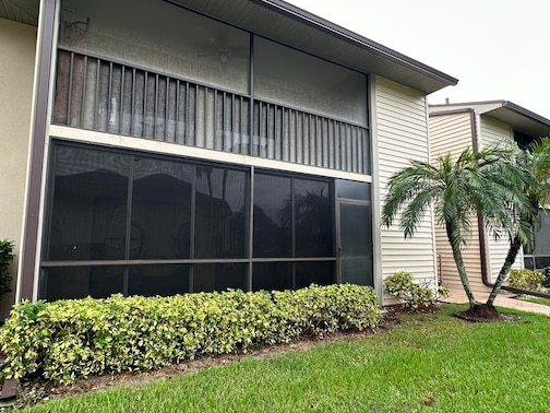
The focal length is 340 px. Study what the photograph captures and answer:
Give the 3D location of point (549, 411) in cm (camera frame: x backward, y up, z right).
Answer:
(-292, -173, 232)

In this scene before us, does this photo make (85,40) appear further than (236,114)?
No

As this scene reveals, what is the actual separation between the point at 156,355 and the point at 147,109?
3.37 m

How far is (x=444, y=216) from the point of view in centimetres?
610

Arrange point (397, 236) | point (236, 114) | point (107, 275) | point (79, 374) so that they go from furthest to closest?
point (397, 236)
point (236, 114)
point (107, 275)
point (79, 374)

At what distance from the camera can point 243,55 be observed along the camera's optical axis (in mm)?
6104

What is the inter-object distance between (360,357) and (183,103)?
442cm

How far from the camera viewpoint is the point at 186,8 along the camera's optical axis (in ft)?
18.2

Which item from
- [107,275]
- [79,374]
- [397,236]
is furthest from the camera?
[397,236]

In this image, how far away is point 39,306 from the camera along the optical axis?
3.61 m

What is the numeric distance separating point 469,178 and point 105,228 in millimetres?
5730

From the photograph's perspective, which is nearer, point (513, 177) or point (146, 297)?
point (146, 297)

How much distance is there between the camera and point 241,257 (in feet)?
18.1

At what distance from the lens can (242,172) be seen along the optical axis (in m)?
5.71

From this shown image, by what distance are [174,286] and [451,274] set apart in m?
9.07

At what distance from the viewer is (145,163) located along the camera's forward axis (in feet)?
16.0

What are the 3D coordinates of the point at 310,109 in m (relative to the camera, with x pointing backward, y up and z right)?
(-6.75, 1.87, 0.68)

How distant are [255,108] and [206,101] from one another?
903mm

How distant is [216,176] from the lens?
17.8 feet

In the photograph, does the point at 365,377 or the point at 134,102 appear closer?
the point at 365,377

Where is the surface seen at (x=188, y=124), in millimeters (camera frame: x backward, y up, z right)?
(-5360, 1276, -1350)

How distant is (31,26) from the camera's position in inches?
243

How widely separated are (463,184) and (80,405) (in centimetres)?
608
